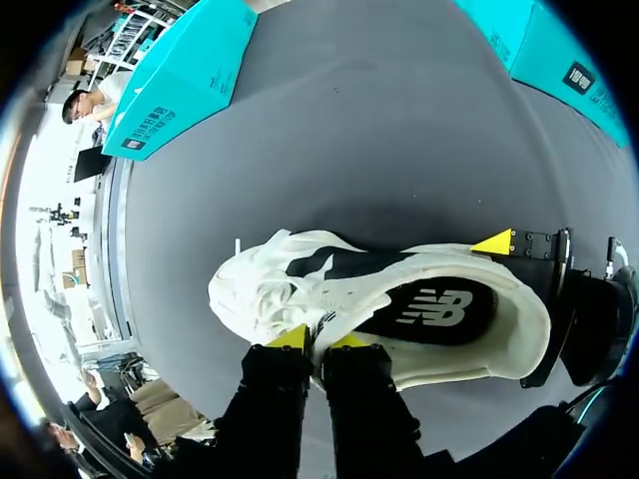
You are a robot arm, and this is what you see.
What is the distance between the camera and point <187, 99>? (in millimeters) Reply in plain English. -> The z-distance from the camera to point <187, 99> is 212 mm.
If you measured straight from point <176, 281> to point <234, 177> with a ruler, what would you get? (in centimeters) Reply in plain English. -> The real-world distance between point <176, 281> and point <234, 177> is approximately 22.4 cm.
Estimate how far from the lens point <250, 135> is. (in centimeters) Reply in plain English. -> Point <250, 135> sits 23.8 cm from the camera.
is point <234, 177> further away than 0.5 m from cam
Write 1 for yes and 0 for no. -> 0
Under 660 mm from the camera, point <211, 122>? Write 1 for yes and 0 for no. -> 1
